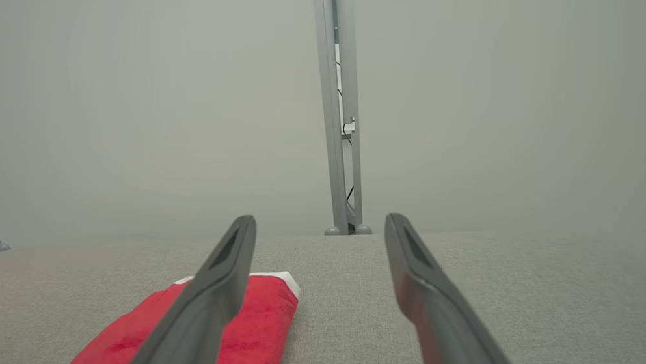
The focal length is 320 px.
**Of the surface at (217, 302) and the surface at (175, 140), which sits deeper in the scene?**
The surface at (175, 140) sits farther back.

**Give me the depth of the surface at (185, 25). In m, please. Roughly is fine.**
Its depth is about 0.65 metres.

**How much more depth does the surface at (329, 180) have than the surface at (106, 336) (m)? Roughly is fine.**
0.51 metres behind.

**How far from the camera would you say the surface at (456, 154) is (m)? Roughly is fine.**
0.69 metres or so.

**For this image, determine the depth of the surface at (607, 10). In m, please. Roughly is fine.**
Depth: 0.58 metres.

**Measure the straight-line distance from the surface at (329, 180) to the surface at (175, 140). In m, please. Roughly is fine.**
Somewhere around 0.36 metres.

